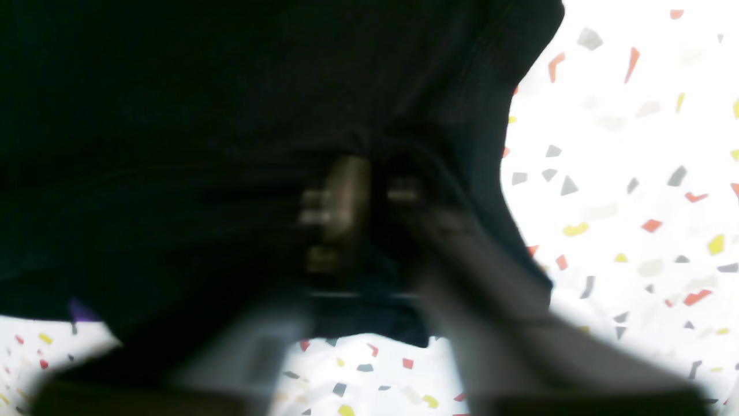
Which is the more distant of the point at (89, 313) and the point at (702, 146)? -> That's the point at (89, 313).
In this photo, does the point at (310, 367) lie less than 0.11 m from the point the shot was taken from? Answer yes or no. -> No.
Is the point at (187, 55) more than 0.08 m from where the picture was taken? Answer yes or no. -> Yes.
Give the depth of the point at (504, 162) relative to the camera. [m] -> It's roughly 0.144 m from the lens.
Give me the difference in range between the point at (89, 196) and the point at (492, 19), the first being farther. [m] -> By about 0.025 m.
